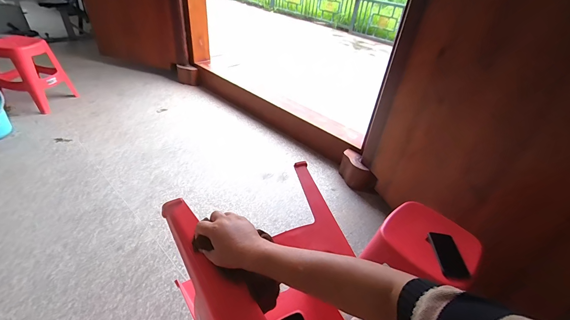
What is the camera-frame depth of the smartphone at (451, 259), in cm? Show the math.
Edge pixels: (436, 232), (459, 280)
Actual size across the view ≈ 16.3 cm
Apparent size = sqrt((459 - 436)^2 + (280 - 232)^2) = 53 px
Focal length ≈ 270 px
Depth = focal length * actual size / apparent size = 270 * 16.3 / 53 = 83.0 cm
